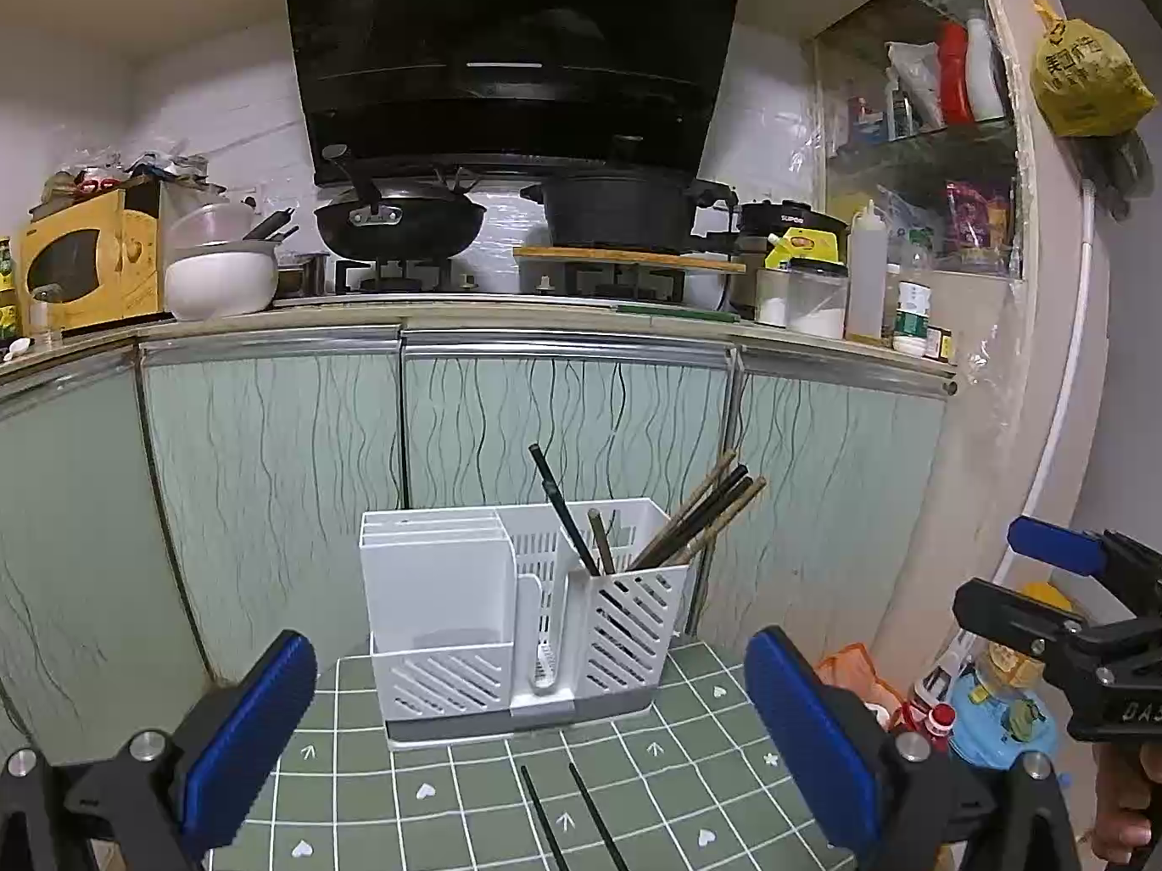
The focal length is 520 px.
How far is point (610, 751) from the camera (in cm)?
39.9
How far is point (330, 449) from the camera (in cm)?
70.4
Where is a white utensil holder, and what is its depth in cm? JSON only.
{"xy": [496, 633], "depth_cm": 37.9}
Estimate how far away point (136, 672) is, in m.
0.64
